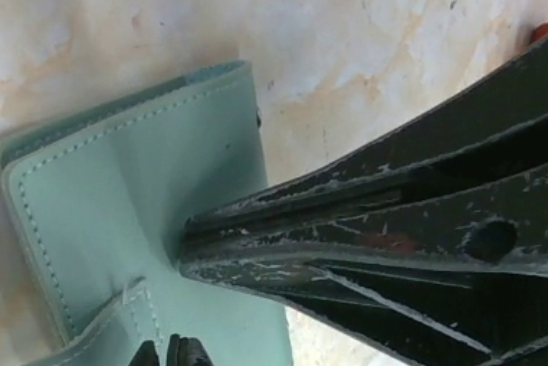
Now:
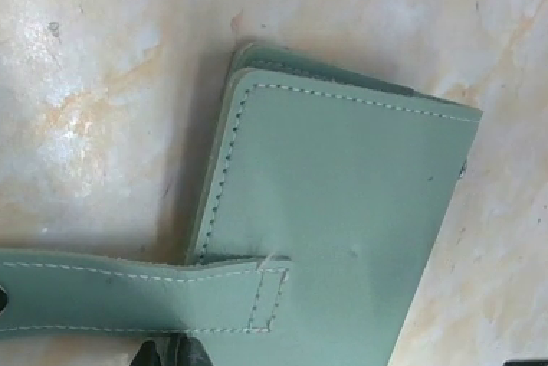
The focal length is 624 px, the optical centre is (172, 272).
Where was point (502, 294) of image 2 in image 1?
hidden
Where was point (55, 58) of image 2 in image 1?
out of view
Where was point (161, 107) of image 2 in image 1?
[77, 93]
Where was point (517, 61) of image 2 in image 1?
[413, 53]
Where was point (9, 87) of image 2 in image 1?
out of view
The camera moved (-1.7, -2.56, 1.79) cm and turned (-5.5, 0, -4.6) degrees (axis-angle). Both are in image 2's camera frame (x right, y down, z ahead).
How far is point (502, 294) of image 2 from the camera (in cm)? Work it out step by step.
Match in image 1: hidden, so can't triangulate
Depth by eye ≈ 27.2 cm
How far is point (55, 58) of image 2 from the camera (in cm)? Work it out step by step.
Match in image 1: out of view, so can't triangulate
Depth by eye ≈ 11.3 cm
